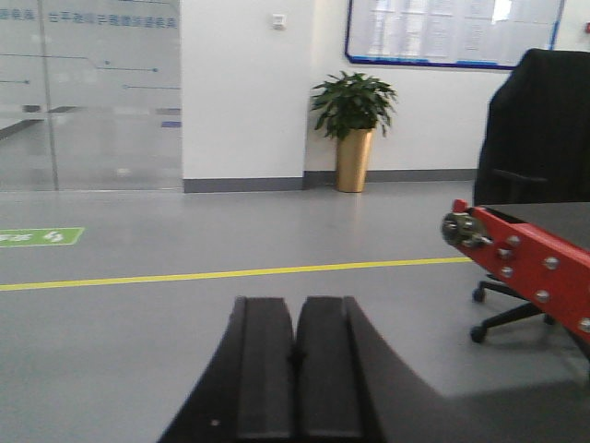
The actual distance between pixel (554,165) and pixel (141,186) is close to 2.70 m.
Pixel (318,349) appears at a camera distance of 0.10 m.
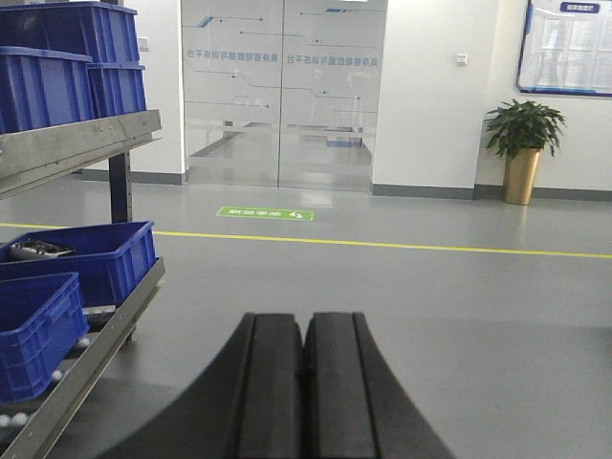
The actual distance between pixel (408,33) and pixel (401,238) is close to 1.95 m.
Pixel (238,276) appears at a camera distance of 2.47 m.
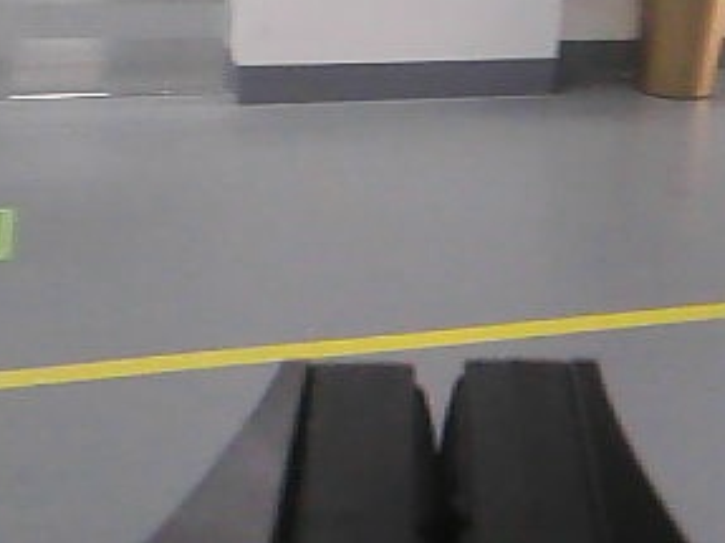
The actual distance between pixel (107,253) and pixel (367,253) is close to 0.50 m.
Pixel (107,253) appears at a camera distance of 2.44 m.
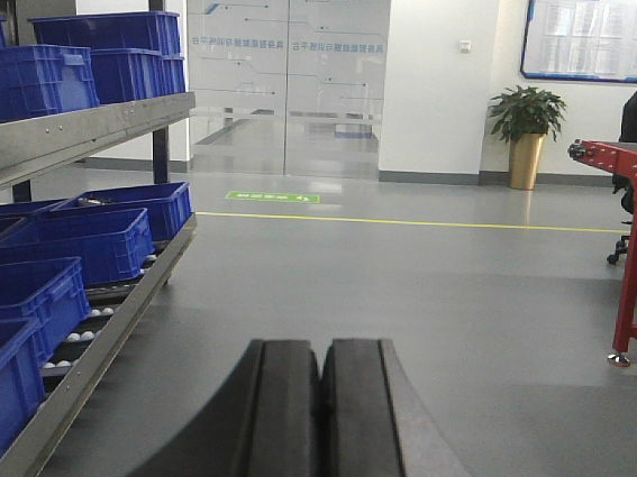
The actual distance between pixel (445,370) and pixel (89,247) is close to 1.25 m.
Pixel (89,247) appears at a camera distance of 1.71 m.
